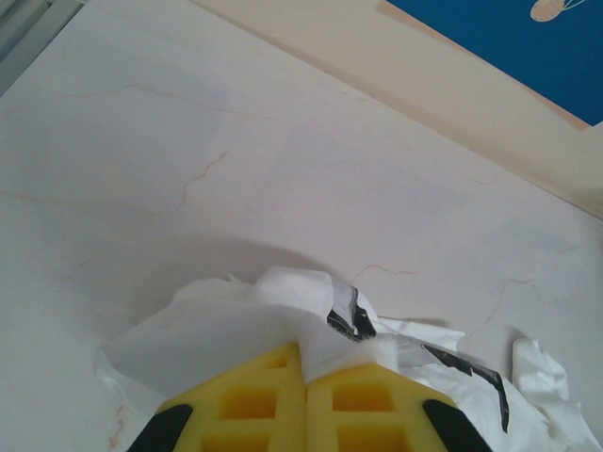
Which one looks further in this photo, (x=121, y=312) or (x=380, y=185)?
(x=380, y=185)

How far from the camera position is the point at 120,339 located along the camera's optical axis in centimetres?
28.7

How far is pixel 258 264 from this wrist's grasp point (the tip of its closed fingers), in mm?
281

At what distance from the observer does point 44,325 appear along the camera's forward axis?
0.273 m

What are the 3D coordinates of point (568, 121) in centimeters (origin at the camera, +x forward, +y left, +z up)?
(58.4, -42.5, 16.6)

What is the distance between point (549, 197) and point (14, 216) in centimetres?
79.9

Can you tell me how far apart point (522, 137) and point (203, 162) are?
537 mm

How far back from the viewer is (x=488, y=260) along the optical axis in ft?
1.737

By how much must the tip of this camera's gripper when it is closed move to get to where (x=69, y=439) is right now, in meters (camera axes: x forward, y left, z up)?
(0.158, 0.161, -0.112)

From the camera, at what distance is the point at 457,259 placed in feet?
1.646

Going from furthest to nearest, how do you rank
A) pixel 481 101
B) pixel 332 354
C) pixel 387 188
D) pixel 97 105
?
pixel 481 101 → pixel 387 188 → pixel 97 105 → pixel 332 354

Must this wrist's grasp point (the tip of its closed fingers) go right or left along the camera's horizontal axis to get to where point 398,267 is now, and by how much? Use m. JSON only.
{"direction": "right", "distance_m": 0.115}

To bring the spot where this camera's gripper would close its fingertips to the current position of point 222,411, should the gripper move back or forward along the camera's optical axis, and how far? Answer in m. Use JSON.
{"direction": "back", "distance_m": 0.029}

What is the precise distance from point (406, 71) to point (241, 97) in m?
0.255

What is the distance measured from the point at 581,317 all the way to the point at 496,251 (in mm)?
179

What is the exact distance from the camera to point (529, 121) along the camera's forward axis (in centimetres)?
59.4

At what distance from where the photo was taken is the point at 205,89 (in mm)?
441

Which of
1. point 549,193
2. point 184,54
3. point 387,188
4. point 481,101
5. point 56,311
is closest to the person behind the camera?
point 56,311

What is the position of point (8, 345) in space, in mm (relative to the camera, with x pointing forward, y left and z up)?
(259, 207, -85)

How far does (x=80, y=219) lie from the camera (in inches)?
12.45

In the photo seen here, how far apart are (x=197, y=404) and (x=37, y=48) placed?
0.466 meters

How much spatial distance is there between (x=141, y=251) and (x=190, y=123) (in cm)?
16.0

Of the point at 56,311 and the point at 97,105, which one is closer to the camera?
the point at 56,311

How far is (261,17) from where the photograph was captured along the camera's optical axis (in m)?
0.503

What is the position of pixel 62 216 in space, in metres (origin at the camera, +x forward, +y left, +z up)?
(0.311, 0.203, 0.008)

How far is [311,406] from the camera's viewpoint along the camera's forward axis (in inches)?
2.49

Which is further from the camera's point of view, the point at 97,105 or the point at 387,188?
the point at 387,188
